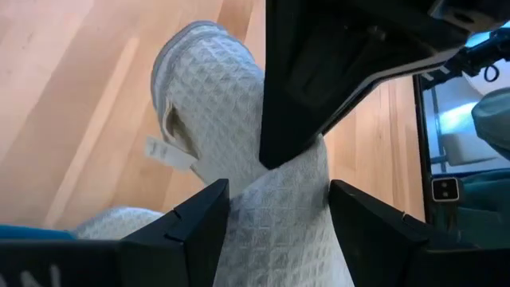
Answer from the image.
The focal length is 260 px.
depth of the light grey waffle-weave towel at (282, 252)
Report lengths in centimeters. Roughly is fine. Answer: 10 centimetres
